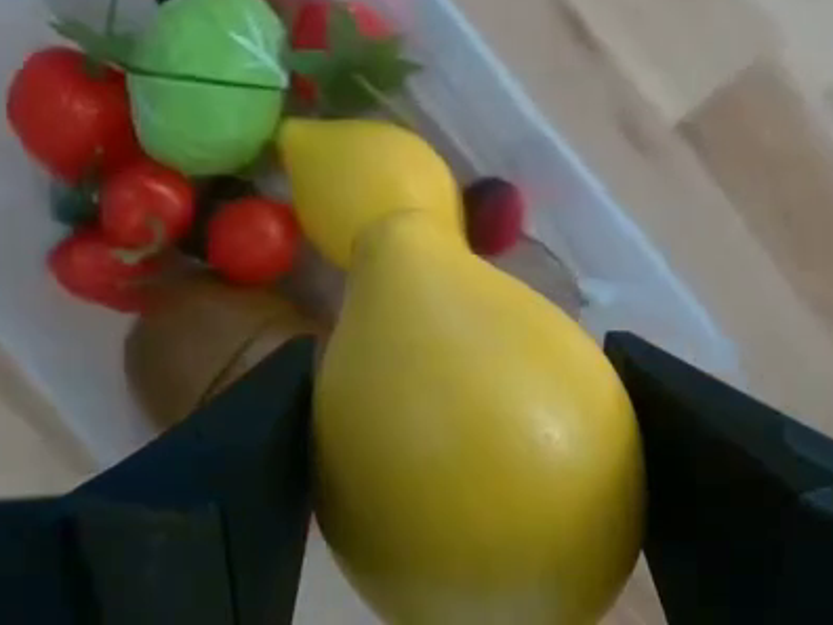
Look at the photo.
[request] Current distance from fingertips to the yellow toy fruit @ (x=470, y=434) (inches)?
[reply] roughly 1.3 in
